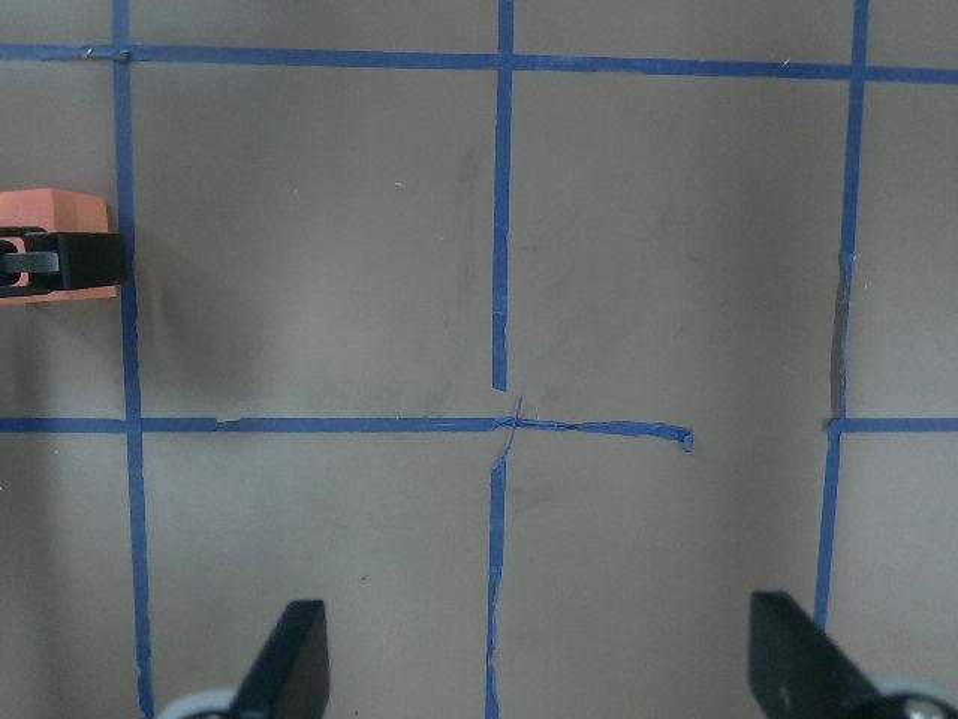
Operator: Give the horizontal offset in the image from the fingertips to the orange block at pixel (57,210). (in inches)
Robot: Left 10.0 in.
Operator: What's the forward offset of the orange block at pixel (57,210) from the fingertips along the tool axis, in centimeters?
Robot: 24.1 cm.
